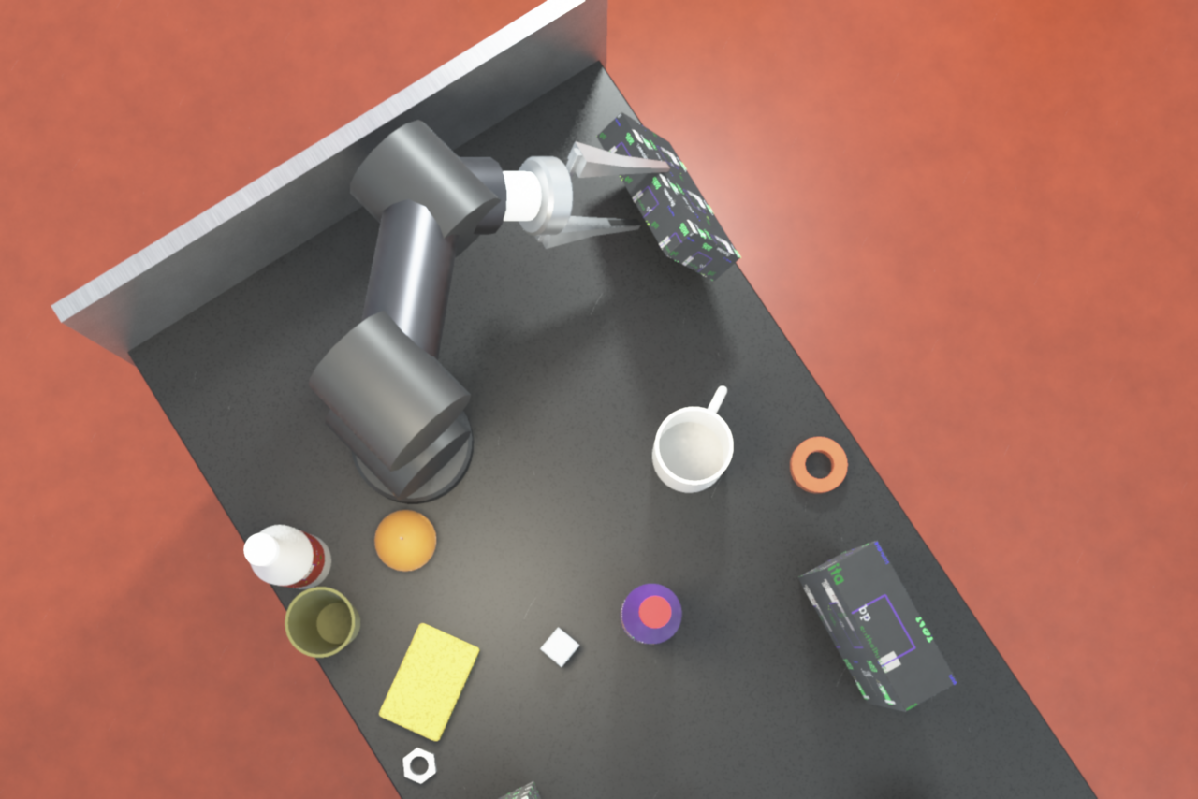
Q: Check which of the nut at (409, 769) and the spot at pixel (74, 287) is farther from the camera. Tell me briefly.
A: The spot at pixel (74, 287), by depth.
Q: i need the depth for the bottle at (288, 557)
Report lengths in feet. Tell me briefly.
A: The depth is 5.2 feet.
Q: Give me the range from the camera to the spot at pixel (251, 577). Report lengths in feet. Tell me briefly.
A: Roughly 8.6 feet.
Q: When you look at this photo, can you tell me which of the two, the spot at pixel (902, 47) or the spot at pixel (313, 610), is positioned farther away from the camera that took it? Tell me briefly.
A: It would be the spot at pixel (902, 47).
Q: Can you tell me which is farther away, the spot at pixel (1162, 118) or the box at (877, 629)? Tell me briefly.
A: The spot at pixel (1162, 118) is farther.
